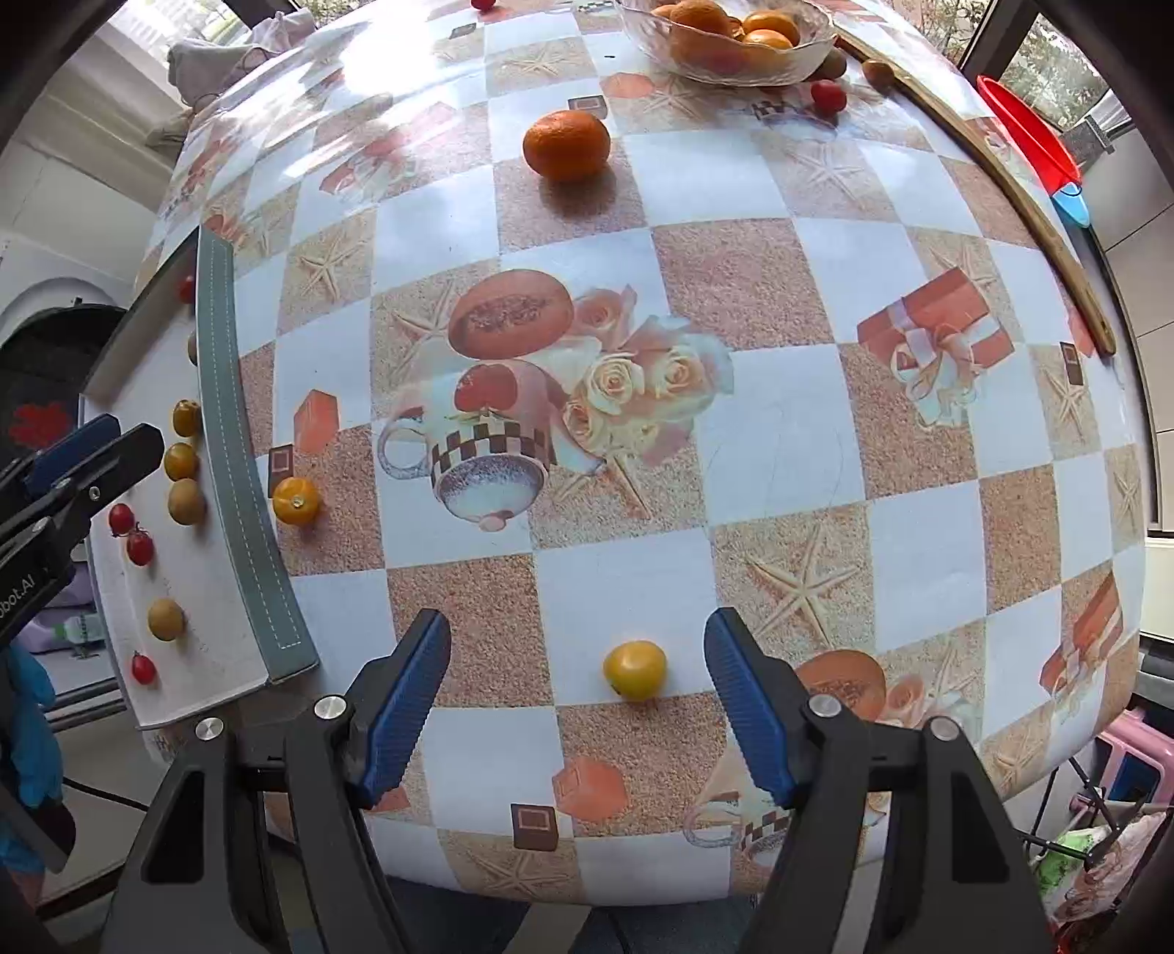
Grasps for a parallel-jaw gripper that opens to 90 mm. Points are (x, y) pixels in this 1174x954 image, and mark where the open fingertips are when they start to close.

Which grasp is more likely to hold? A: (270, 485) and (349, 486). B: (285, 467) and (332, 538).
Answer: B

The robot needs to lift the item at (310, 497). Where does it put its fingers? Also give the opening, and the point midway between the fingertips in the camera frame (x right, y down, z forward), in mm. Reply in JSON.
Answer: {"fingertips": [[293, 454], [316, 553]], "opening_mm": 48, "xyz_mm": [-125, 1, 181]}

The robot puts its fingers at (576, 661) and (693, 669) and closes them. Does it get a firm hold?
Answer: Yes

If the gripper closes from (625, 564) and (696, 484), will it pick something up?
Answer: No

